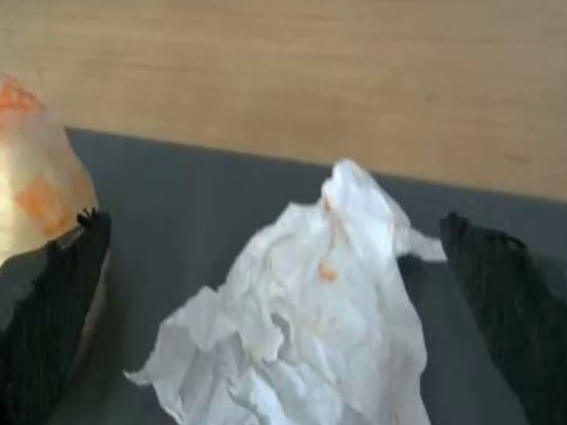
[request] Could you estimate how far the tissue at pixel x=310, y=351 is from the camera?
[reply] 13.8 cm
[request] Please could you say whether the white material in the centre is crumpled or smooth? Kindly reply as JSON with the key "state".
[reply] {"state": "crumpled"}
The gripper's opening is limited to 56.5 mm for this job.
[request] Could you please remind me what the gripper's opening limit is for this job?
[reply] The gripper's opening is limited to 56.5 mm for this job.
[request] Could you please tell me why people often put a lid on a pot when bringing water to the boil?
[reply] A lid keeps heat and steam in, so the water boils sooner and uses less energy.
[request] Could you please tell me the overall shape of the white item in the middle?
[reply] An irregular, peaked heap
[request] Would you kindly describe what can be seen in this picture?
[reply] A piece of white, paper-like material with a few orange stains lies on a dark grey surface, between two dark gripper fingers. At the left edge there is a pale item with orange patches, partly hidden by a finger. Light wood-grained material runs across the top of the view.
